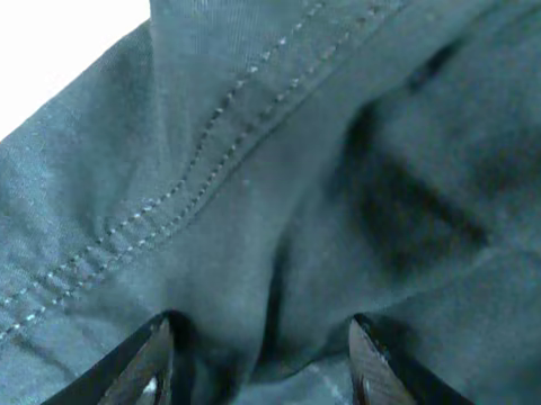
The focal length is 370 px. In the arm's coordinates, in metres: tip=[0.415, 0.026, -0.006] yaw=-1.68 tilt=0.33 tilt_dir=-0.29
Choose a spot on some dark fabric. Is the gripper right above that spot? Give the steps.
Dark fabric: pixel (311, 162)
Going straight down, the gripper lands at: (259, 332)
Offset right in the image: about 0.013 m
Offset up in the image: about 0.045 m
Image right, in the arm's axes = (cos(yaw), sin(yaw)) = (cos(-1.68), sin(-1.68)) = (-0.109, -0.994)
Image up, in the arm's axes = (-sin(yaw), cos(yaw)) = (0.994, -0.109)
Move = offset right * image right + offset up * image up = 0.013 * (-0.109, -0.994) + 0.045 * (0.994, -0.109) = (0.043, -0.018) m
New position = tip + move = (0.415, 0.026) + (0.043, -0.018) = (0.458, 0.008) m
Distance to move = sqrt(0.043^2 + (-0.018)^2) = 0.047 m
Lined up (within 0.02 m)? 0.047 >= 0.02, so no
